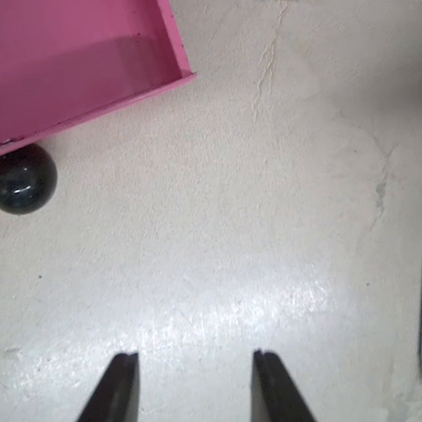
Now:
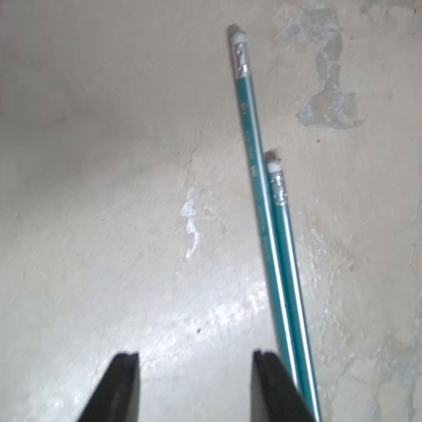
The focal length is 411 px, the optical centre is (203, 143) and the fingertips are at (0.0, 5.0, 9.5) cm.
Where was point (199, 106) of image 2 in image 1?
[404, 114]
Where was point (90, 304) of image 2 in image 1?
[299, 242]
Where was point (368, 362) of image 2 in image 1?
out of view
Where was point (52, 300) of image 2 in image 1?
[274, 231]
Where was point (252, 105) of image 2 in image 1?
out of view
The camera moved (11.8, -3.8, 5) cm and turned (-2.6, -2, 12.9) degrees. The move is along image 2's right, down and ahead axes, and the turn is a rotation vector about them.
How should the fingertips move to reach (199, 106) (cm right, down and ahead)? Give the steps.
In image 1: (404, 114)
Lens distortion: small
With the camera's turn undone = (404, 114) rotated by (2.6, 2, -12.9) degrees = (409, 48)
Shift in x = 409 - 199 = 210 px
Pixels from centre = 409 - 203 = 206 px
Depth = (focal length * move right - pixels from centre * move ahead) / shift = (411 * 11.8 - 206 * 5) / 210 = (4849.8 - 1030) / 210 = 3819.8 / 210 = 18.2 cm
Right of the camera = (x - centre x) * depth / focal length = (199 - 203) * 18.2 / 411 = -0.2 cm
Down from the camera = (y - centre y) * depth / focal length = (106 - 143) * 18.2 / 411 = -1.6 cm
Offset = (right, down, depth) - fingertips = (-0.2, -1.6, 18.2) - (0.0, 5.0, 9.5) = (-0.2, -6.6, 8.7) cm
Between the fingers? no
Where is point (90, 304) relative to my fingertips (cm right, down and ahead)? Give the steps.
In image 1: (299, 242)
Lens distortion: small
With the camera's turn undone = (299, 242) rotated by (2.6, 2, -12.9) degrees = (331, 198)
Shift in x = 331 - 90 = 241 px
Pixels from centre = 331 - 203 = 128 px
Depth = (focal length * move right - pixels from centre * move ahead) / shift = (411 * 11.8 - 128 * 5) / 241 = (4849.8 - 640) / 241 = 4209.8 / 241 = 17.5 cm
Right of the camera: about -4.8 cm
Down from the camera: about 6.4 cm
Offset = (right, down, depth) - fingertips = (-4.8, 6.4, 17.5) - (0.0, 5.0, 9.5) = (-4.8, 1.4, 8.0) cm
Between the fingers? no
